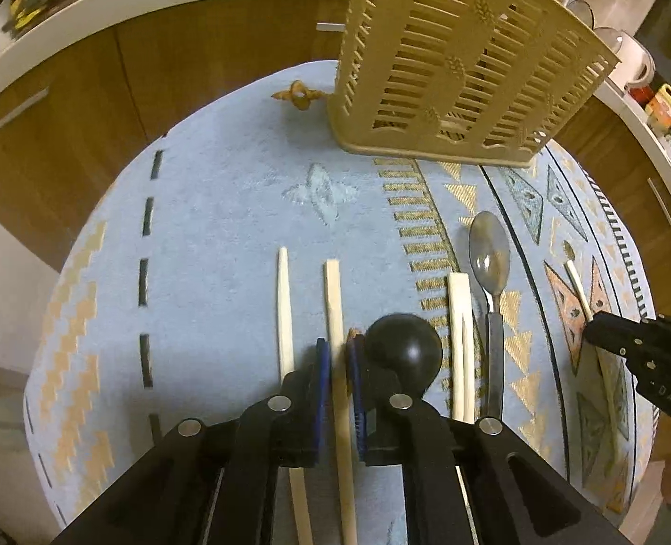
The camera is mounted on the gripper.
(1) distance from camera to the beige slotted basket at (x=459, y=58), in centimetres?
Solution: about 11.0 centimetres
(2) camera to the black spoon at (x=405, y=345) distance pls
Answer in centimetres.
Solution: about 12.8 centimetres
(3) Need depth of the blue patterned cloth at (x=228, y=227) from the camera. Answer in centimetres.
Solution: about 14.7 centimetres
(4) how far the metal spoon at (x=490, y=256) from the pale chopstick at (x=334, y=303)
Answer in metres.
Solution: about 0.100 metres
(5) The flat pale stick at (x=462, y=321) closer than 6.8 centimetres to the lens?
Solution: no
